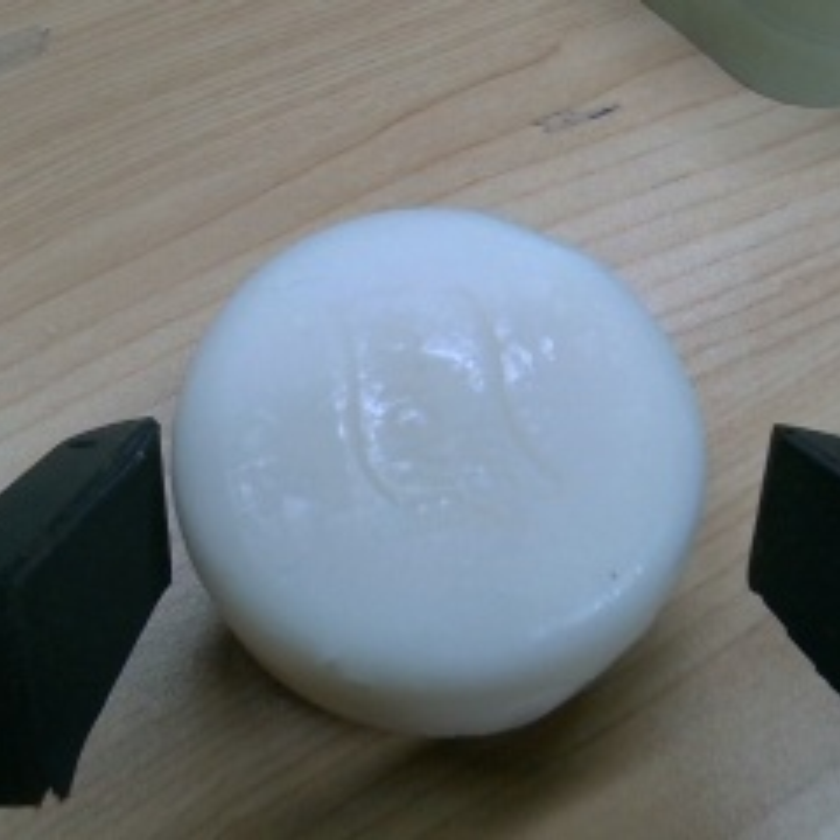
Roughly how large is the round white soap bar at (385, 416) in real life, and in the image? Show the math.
Physical span ≈ 6.2 cm
Edge pixels: (250, 281), (621, 652)
Span in pixels = √((621 - 250)² + (652 - 281)²) = 525 px
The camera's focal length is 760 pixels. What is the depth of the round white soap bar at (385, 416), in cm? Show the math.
Depth = focal length × physical span / span in pixels = 760 × 6.2 / 525 = 9.0 cm
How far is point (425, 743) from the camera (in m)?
0.11
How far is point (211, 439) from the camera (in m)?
0.09
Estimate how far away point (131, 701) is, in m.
0.11
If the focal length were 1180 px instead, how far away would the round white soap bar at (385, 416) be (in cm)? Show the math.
Depth = focal length × physical span / span in pixels = 1180 × 6.2 / 525 = 13.9 cm
